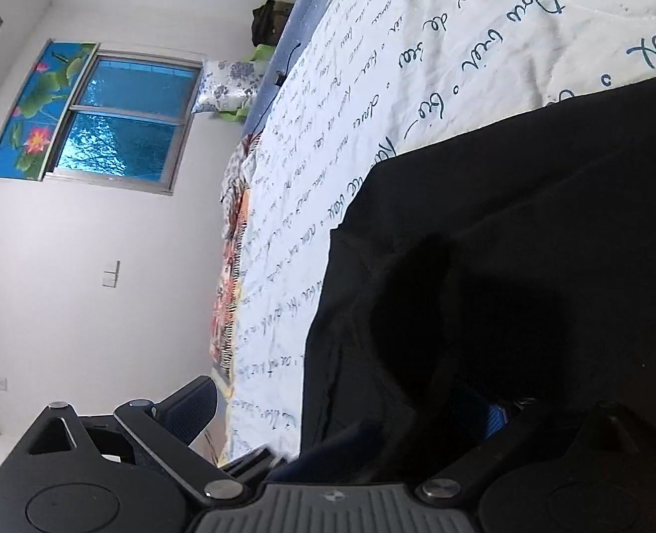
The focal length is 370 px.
dist the floral pillow located at (x=229, y=90) to point (x=384, y=74)?
2.31 m or so.
dist point (x=154, y=107) to point (x=142, y=119)?
0.13 m or so.
dist point (x=346, y=502) to point (x=92, y=238)?
2.52 m or so.
dist point (x=57, y=317) to point (x=250, y=335)?
2.00 m or so.
Distance of the floral pillow located at (x=229, y=90) from the lens?
Depth: 2.24 m.
If you measured from the camera, would point (x=346, y=502) or point (x=57, y=317) be closer?
Point (x=346, y=502) is closest.
